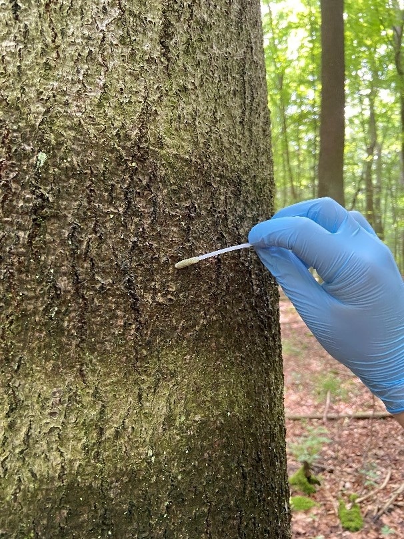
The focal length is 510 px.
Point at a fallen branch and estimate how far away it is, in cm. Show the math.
Pixel: (341, 415)
Endpoints: (285, 415), (392, 415)
Apparent size = 392 − 285 = 107 px
True size ≈ 86.1 cm
Depth = focal length × true size / apparent size = 510 × 86.1 / 107 = 410.4 cm
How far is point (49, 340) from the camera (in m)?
1.480
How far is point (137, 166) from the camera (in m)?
1.518
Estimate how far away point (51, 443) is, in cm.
147.7
